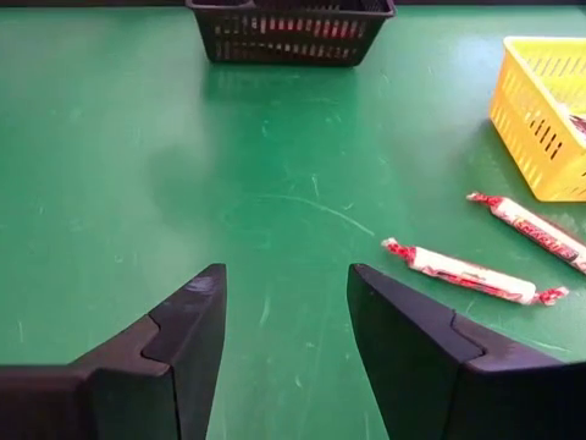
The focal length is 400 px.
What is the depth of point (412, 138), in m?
0.288
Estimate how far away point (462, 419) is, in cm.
6.0
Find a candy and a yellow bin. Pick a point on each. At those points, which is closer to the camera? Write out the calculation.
Candy: pixel (460, 273), depth ≈ 21.0 cm
Yellow bin: pixel (576, 75), depth ≈ 28.6 cm
Comparison: 21.0 < 28.6
Closer: candy
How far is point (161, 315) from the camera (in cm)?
7.3
